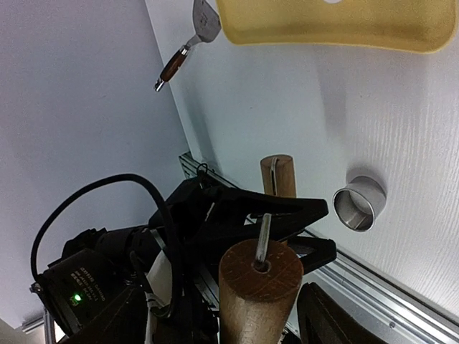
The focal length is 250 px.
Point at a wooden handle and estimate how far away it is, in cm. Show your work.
Pixel: (277, 170)
Endpoints: (262, 178), (294, 175)
Size in the image = √((294 - 262)² + (178 - 175)²) = 32 px
Physical size ≈ 2.9 cm
Distance from the camera = focal length × physical size / size in the image = 250 × 2.9 / 32 = 22.7 cm
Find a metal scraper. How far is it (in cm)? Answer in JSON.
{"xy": [206, 21], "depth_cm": 36.9}
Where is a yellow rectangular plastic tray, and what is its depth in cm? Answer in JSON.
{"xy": [409, 25], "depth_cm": 13.8}
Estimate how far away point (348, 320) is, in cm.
6.1
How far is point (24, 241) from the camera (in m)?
0.571
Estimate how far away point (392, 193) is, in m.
0.234
